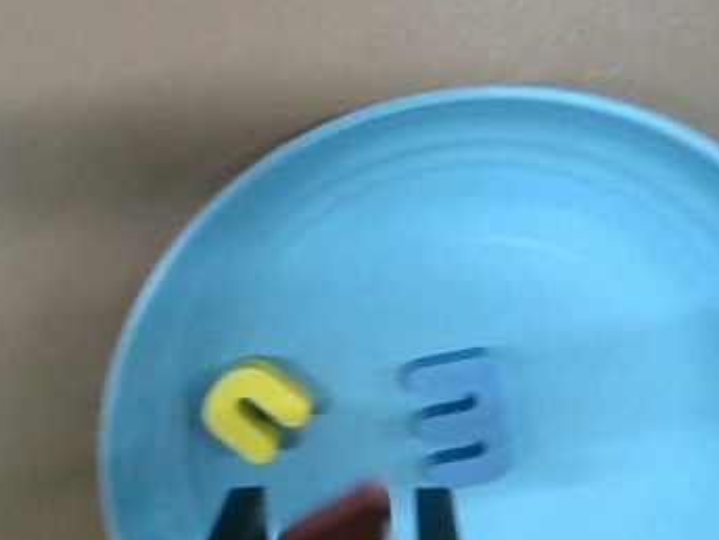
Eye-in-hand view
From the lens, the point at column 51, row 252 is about 0.220 m away.
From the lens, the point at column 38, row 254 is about 0.220 m away.
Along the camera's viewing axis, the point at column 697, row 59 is 0.198 m out.
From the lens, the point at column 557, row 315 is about 0.214 m away.
